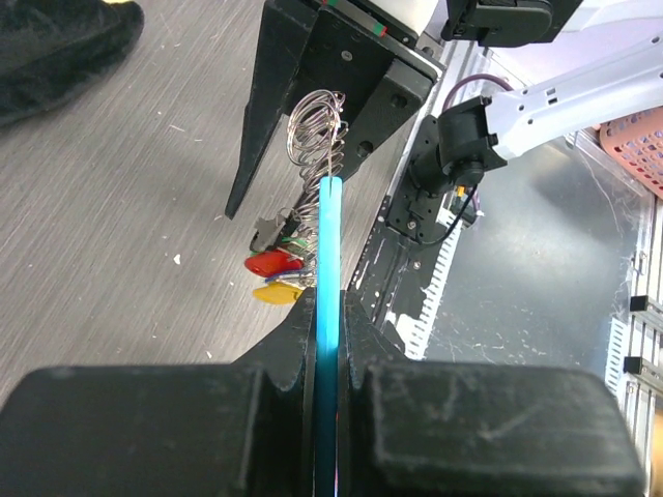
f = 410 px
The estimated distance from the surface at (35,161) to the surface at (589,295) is 80cm.
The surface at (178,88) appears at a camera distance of 48cm.
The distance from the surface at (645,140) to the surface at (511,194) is 30cm.
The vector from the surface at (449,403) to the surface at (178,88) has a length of 52cm.
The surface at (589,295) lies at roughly 68cm from the camera.
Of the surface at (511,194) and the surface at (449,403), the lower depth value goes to the surface at (449,403).
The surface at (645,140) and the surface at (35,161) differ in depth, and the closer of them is the surface at (35,161).
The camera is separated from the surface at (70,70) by 38cm.
